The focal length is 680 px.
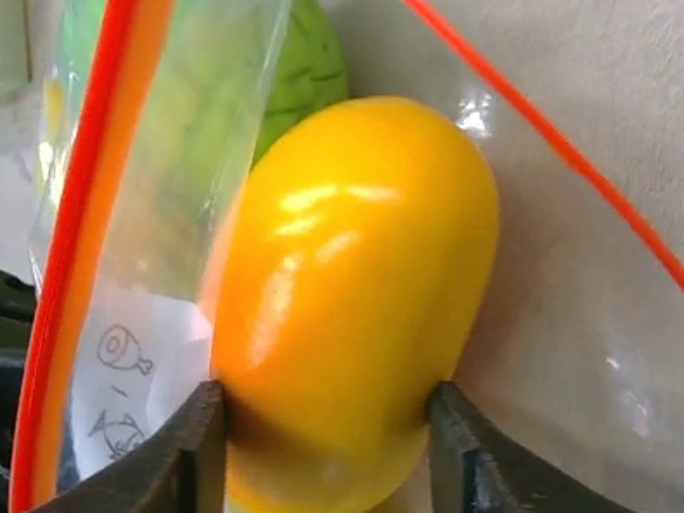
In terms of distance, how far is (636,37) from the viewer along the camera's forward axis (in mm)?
135

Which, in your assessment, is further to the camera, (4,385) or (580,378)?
(4,385)

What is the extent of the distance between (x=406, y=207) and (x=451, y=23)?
0.223 feet

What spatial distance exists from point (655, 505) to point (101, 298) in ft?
0.400

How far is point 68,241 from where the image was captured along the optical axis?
99 millimetres

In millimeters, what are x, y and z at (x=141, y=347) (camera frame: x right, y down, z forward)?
(-44, 20, 147)

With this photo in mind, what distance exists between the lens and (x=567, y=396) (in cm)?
14.9

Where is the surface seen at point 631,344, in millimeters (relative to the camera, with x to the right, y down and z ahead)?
(59, 18, 137)

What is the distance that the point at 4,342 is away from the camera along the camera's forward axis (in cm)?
16.9

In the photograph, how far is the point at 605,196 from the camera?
0.462 feet

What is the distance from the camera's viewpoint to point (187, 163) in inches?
5.68

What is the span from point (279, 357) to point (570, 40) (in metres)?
0.089

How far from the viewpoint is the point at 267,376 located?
5.16 inches

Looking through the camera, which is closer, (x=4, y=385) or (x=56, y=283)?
(x=56, y=283)

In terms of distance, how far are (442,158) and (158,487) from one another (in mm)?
76

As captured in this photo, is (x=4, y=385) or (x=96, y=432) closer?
(x=96, y=432)

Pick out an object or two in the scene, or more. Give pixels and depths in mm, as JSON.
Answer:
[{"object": "orange zip strip", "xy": [94, 210], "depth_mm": 99}]

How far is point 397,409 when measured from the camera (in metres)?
0.135
